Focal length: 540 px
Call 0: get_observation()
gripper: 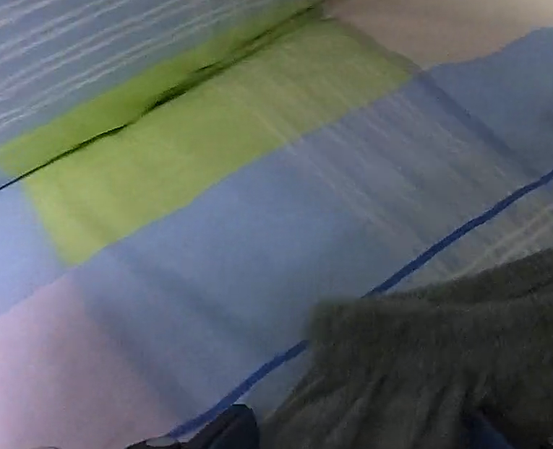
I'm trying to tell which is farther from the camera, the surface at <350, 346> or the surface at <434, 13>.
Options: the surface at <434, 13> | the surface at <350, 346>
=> the surface at <434, 13>
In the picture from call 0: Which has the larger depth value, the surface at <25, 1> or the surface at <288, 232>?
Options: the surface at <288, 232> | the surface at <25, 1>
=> the surface at <288, 232>
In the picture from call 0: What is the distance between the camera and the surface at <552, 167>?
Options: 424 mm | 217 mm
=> 217 mm
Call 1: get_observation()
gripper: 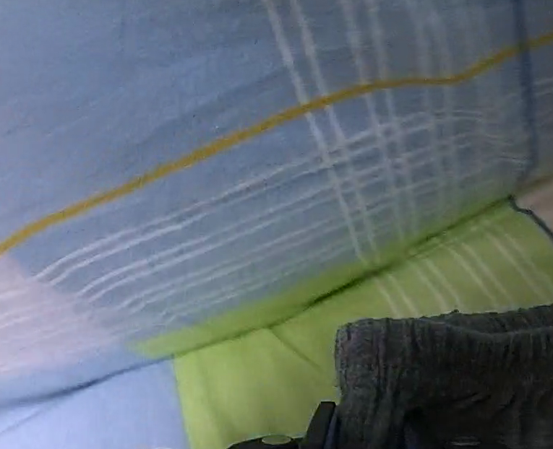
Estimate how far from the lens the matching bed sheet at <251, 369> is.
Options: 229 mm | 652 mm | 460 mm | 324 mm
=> 229 mm
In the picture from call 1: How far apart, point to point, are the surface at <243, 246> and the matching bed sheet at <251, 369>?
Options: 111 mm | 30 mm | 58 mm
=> 58 mm
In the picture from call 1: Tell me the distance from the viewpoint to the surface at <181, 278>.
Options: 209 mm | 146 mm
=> 209 mm
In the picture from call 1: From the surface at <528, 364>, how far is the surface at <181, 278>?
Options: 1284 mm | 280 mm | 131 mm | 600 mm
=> 131 mm
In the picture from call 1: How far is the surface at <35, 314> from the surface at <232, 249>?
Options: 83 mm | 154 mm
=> 83 mm
